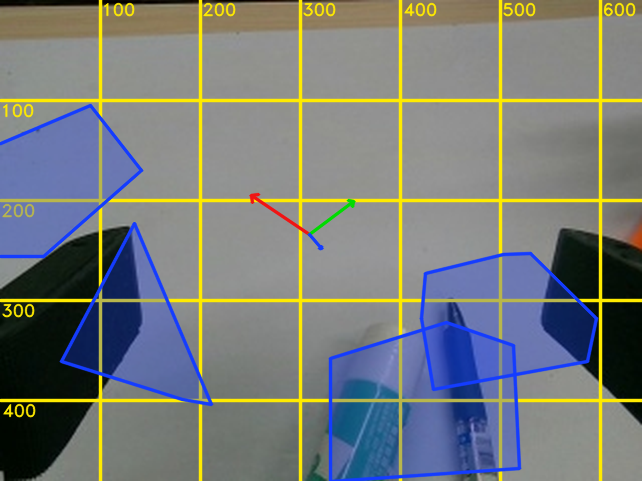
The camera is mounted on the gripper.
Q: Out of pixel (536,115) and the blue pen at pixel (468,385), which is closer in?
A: The blue pen at pixel (468,385)
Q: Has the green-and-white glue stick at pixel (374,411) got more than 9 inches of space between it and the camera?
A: No
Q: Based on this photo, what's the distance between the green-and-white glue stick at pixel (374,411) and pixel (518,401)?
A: 2.9 inches
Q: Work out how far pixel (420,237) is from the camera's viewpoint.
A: 9.1 inches
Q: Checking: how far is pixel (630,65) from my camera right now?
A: 15.5 inches
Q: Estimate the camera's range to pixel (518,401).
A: 7.1 inches
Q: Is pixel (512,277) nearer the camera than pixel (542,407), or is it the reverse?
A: Pixel (542,407)
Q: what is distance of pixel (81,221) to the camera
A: 8.1 inches
